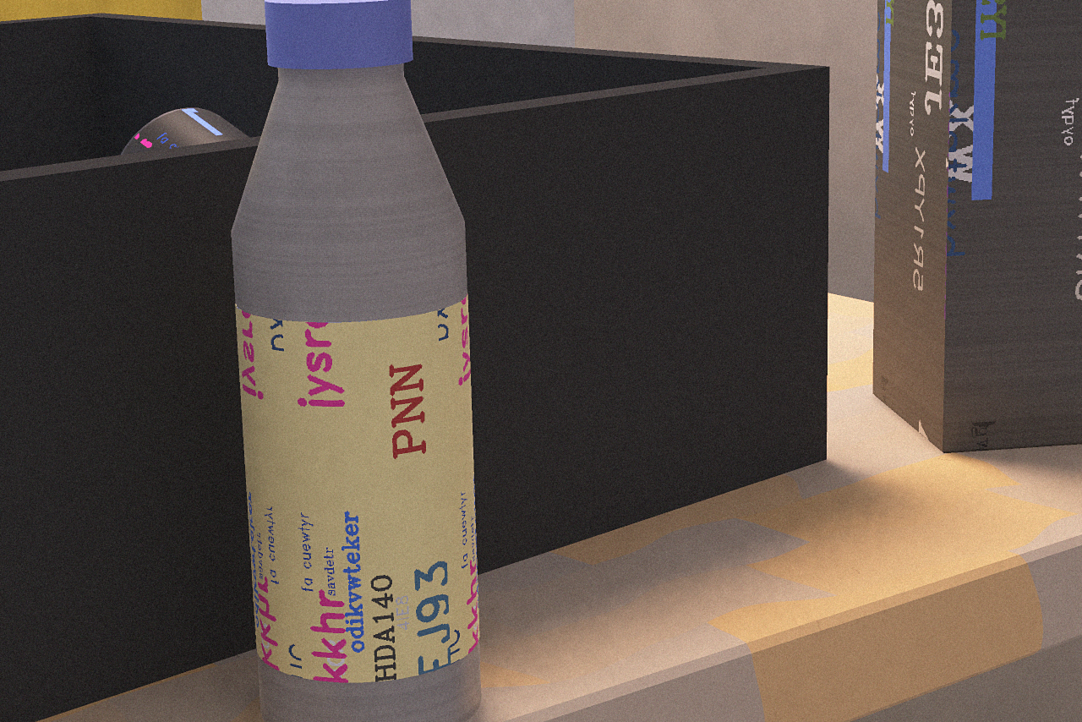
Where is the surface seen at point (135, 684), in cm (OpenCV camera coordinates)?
(-9.3, 7.4, 47.9)

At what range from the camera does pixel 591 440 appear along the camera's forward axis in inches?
22.43

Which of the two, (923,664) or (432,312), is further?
(923,664)

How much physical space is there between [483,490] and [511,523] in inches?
0.58

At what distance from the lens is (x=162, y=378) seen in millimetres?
471

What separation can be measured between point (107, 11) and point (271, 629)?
2.909 ft

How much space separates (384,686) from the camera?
0.441 m

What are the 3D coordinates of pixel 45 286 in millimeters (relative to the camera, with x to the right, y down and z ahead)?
(-106, -16, 447)

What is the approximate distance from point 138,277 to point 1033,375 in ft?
0.988

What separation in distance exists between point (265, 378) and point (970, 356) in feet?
0.916

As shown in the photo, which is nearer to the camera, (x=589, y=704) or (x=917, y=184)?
(x=589, y=704)

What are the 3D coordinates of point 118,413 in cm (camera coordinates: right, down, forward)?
(-9.4, 1.2, 46.5)

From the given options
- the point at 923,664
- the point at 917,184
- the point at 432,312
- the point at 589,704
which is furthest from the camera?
the point at 917,184

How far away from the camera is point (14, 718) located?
459mm

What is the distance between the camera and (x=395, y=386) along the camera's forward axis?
0.427 m

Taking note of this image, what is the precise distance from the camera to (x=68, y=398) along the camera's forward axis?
0.455 meters

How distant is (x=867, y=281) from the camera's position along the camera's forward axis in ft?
3.220

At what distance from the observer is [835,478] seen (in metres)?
0.623

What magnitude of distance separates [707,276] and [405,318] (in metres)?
0.183

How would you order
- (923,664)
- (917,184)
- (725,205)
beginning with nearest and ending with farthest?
(923,664) → (725,205) → (917,184)

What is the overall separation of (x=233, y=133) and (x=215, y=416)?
0.250 m

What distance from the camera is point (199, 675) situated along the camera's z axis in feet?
1.594
